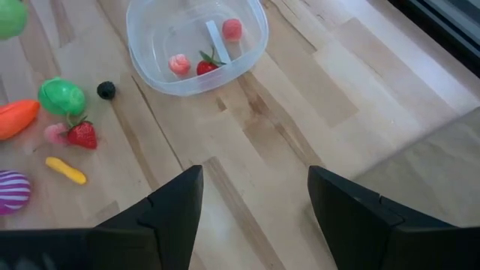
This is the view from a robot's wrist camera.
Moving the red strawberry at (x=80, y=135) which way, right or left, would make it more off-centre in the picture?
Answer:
left
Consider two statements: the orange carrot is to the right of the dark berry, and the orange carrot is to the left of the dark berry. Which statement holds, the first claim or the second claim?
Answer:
the second claim
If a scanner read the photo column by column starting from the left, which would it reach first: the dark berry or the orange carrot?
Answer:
the orange carrot
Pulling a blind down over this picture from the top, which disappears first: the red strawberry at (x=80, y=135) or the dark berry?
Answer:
the dark berry
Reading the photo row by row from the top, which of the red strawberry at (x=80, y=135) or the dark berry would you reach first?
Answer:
the dark berry
